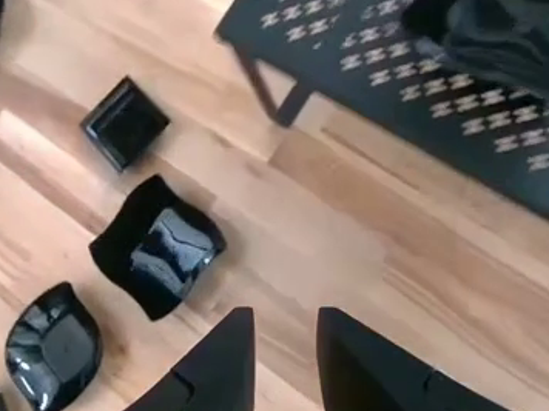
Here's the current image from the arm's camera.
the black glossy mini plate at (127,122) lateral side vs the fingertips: left
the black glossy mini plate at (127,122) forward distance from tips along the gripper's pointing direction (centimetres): 33.9
